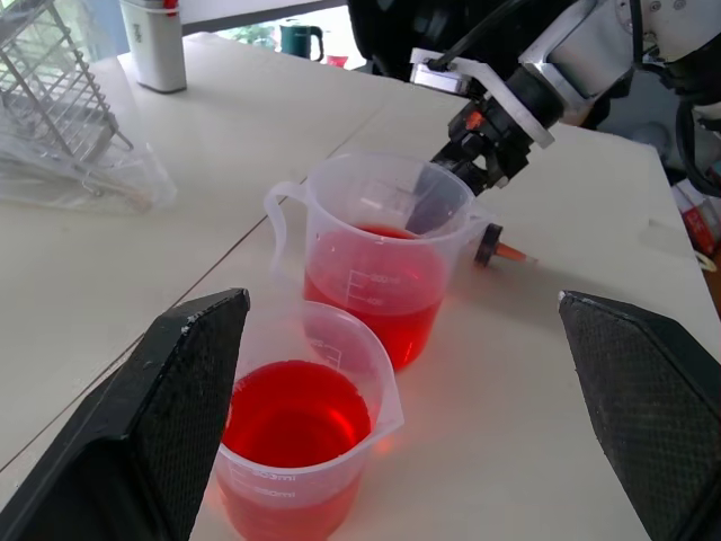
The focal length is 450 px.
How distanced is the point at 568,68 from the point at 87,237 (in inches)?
14.39

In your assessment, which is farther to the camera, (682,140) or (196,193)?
(196,193)

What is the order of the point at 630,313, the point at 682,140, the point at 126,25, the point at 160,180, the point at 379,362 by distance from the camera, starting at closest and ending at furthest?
the point at 630,313 → the point at 379,362 → the point at 682,140 → the point at 160,180 → the point at 126,25

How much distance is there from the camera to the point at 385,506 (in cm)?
22.1

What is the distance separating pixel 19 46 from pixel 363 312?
11.14 inches

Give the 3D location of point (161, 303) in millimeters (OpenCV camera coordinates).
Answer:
(-135, 21, 303)

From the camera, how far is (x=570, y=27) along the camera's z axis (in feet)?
0.914

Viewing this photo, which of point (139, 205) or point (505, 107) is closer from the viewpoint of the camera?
point (505, 107)

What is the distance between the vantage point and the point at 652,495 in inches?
2.72

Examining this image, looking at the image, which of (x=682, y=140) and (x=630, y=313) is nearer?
(x=630, y=313)

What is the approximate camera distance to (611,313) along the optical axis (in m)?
0.081

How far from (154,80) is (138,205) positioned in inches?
10.28

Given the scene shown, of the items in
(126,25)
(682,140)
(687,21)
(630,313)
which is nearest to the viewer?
(630,313)

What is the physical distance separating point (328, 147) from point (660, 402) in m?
0.478

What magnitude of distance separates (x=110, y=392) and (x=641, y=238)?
1.661 ft

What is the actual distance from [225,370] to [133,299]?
253mm

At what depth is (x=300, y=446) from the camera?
21.5 centimetres

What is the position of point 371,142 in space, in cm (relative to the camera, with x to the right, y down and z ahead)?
(1.4, -15.6, 53.2)

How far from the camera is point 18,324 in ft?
0.899

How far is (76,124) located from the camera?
34.7 centimetres

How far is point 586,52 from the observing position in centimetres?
28.0

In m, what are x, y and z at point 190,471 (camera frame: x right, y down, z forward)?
(-0.026, 0.031, 0.069)

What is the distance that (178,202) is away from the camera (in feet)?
1.274
